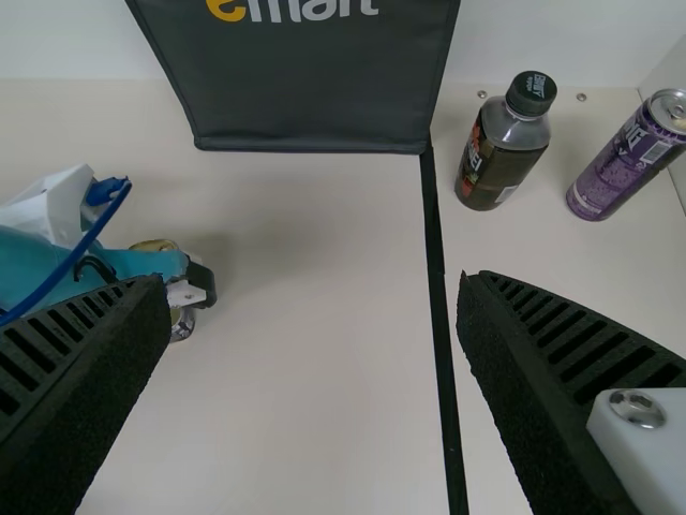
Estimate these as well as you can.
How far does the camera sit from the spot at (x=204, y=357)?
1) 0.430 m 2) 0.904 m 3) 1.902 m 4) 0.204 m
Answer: 1
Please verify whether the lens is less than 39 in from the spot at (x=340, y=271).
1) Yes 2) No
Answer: 1
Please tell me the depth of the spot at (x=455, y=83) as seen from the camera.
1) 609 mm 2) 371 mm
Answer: 1
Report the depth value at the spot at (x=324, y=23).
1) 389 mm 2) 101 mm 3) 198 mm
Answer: 1
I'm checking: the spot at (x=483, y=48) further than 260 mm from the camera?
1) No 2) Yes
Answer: 2
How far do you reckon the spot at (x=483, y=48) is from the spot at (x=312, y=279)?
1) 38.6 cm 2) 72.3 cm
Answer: 1
